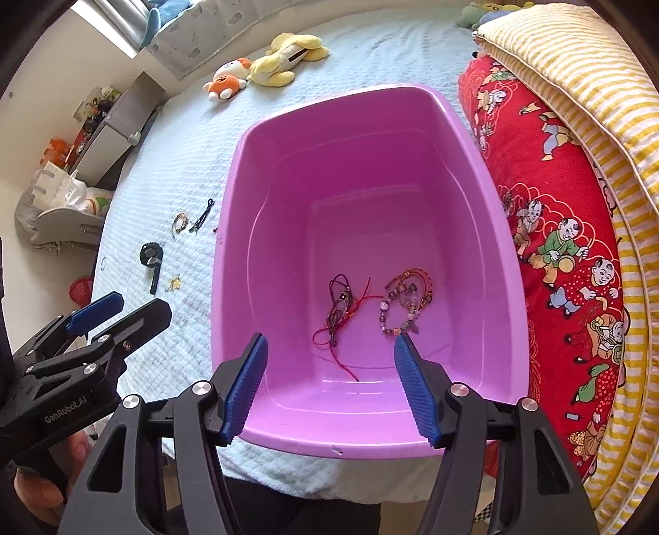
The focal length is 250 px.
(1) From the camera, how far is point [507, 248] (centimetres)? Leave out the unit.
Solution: 15.2
